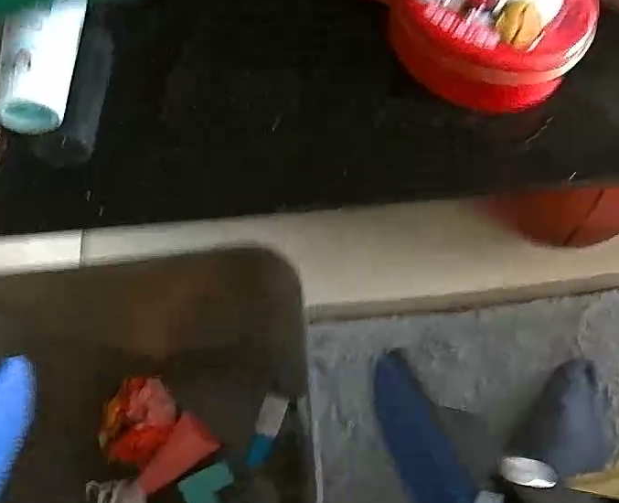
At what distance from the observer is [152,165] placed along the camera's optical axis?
0.263 metres

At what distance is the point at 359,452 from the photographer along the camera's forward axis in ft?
1.366

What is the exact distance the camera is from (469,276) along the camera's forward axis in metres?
0.394

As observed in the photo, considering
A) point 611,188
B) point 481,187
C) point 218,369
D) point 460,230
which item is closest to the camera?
point 218,369

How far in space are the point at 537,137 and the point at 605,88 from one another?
60 mm

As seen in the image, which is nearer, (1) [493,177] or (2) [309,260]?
(1) [493,177]

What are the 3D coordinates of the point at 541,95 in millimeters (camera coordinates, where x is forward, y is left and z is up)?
(257, -118, 74)

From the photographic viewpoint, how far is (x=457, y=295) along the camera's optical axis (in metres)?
0.406

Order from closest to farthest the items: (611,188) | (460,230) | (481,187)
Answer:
(481,187), (611,188), (460,230)

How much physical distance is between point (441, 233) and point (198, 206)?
0.646 ft

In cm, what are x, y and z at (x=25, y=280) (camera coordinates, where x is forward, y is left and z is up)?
(23.0, 12.6, -1.4)

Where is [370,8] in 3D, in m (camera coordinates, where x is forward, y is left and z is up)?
(0.284, -0.037, 0.129)

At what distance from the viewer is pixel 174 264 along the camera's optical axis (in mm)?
231

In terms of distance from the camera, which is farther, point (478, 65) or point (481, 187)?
point (481, 187)

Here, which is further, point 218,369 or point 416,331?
point 416,331

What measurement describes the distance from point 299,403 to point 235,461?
33 mm

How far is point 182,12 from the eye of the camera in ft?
0.957

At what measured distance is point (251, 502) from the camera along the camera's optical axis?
19.9 centimetres

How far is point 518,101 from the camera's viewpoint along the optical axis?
254 mm

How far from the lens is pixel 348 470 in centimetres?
41.2

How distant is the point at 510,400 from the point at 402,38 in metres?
0.295

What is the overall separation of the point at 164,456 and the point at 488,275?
0.883 ft

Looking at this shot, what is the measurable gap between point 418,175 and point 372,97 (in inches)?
1.81
